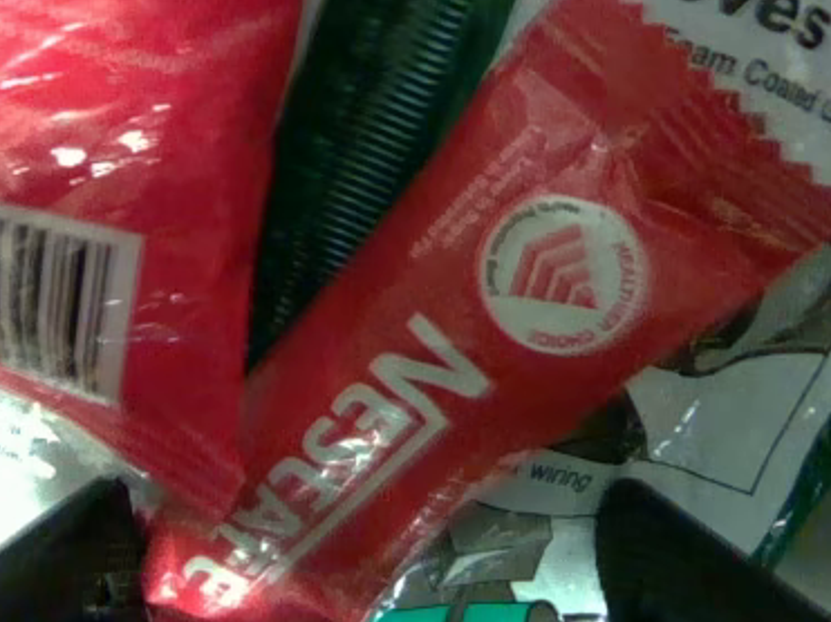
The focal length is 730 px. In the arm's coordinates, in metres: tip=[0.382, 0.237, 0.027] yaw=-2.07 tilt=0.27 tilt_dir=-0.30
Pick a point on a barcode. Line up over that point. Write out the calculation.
Barcode: pixel (10, 283)
Where the gripper would land: (353, 517)
Error right in the image ≈ -0.029 m
Error up in the image ≈ 0.037 m
Image right, in the arm's axes = (cos(yaw), sin(yaw)) = (cos(-2.07), sin(-2.07)) = (-0.479, -0.878)
Image up, in the arm's axes = (-sin(yaw), cos(yaw)) = (0.878, -0.479)
Move = error right · image right + error up · image up = -0.029 · (-0.479, -0.878) + 0.037 · (0.878, -0.479) = (0.046, 0.008) m
Target = tip + move = (0.382, 0.237) + (0.046, 0.008) = (0.428, 0.245) m
Length of the move = √(0.046² + 0.008²) = 0.047 m
Lined up before moving (within 0.02 m)? 0.047 ≥ 0.02, so no
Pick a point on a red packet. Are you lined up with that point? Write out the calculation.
Red packet: pixel (608, 213)
Where the gripper would land: (353, 517)
Error right in the image ≈ 0.027 m
Error up in the image ≈ 0.042 m
Image right, in the arm's axes = (cos(yaw), sin(yaw)) = (cos(-2.07), sin(-2.07)) = (-0.479, -0.878)
Image up, in the arm's axes = (-sin(yaw), cos(yaw)) = (0.878, -0.479)
Move = error right · image right + error up · image up = 0.027 · (-0.479, -0.878) + 0.042 · (0.878, -0.479) = (0.024, -0.044) m
Target = tip + move = (0.382, 0.237) + (0.024, -0.044) = (0.406, 0.193) m
Length of the move = √(0.024² + (-0.044)²) = 0.050 m
Lined up (within 0.02 m)? 0.050 ≥ 0.02, so no
